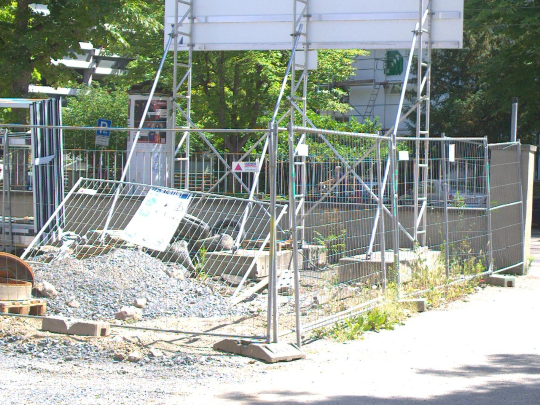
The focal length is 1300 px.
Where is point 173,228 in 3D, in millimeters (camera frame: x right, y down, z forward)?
(-1370, 374, 18510)

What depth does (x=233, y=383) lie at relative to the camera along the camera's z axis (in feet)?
32.9

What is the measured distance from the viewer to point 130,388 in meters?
9.85

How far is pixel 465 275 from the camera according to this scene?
57.1 ft

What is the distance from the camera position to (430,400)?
9.45m

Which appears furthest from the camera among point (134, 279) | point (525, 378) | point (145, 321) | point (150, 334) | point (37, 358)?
point (134, 279)

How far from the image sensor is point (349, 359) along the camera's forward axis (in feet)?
36.9

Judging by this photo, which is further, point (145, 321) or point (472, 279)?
point (472, 279)

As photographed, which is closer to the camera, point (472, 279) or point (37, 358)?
point (37, 358)

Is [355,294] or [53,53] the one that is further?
[53,53]

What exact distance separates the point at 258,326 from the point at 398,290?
1.95 meters

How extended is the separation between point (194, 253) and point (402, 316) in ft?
17.0

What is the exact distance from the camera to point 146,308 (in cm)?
1356

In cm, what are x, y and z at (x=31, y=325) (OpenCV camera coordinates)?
(-219, 113, 1204)

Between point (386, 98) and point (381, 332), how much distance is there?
45395 mm

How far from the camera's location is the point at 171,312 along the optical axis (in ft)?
44.7

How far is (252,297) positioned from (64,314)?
3377 millimetres

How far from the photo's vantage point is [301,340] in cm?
1244

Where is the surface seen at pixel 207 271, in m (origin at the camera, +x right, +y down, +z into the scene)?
(-0.87, 0.95, 18.05)

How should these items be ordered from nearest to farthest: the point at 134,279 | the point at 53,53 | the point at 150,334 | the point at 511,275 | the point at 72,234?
the point at 150,334
the point at 134,279
the point at 511,275
the point at 72,234
the point at 53,53

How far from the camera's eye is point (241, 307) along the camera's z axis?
1488cm

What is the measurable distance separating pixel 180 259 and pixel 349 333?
236 inches

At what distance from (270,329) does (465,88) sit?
32494 millimetres
